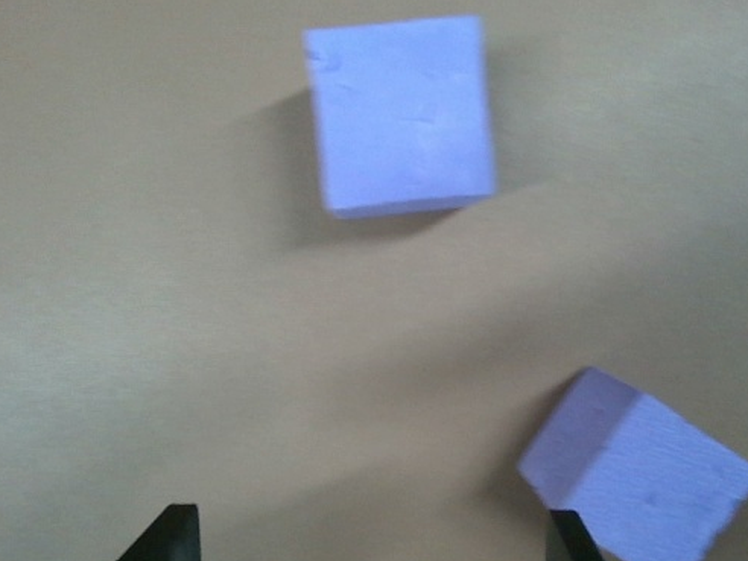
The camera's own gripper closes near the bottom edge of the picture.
Question: I need to center on the skewed purple block. Shift left or right? Reply in plain English.
Answer: In the photo, the skewed purple block is found to the right of the gripper.

Question: Say the depth of the skewed purple block. No need to be exact. Reply in plain English.
Answer: The skewed purple block lies at roughly 220 millimeters from the camera.

